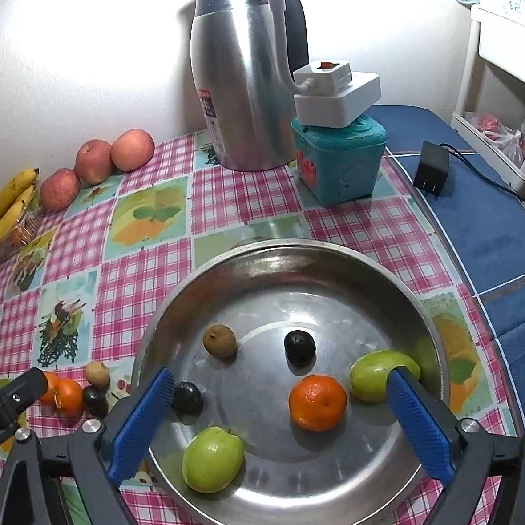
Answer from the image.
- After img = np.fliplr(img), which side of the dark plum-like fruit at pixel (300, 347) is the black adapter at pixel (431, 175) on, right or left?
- Left.
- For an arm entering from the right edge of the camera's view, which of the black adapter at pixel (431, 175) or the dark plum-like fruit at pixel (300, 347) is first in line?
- The black adapter.
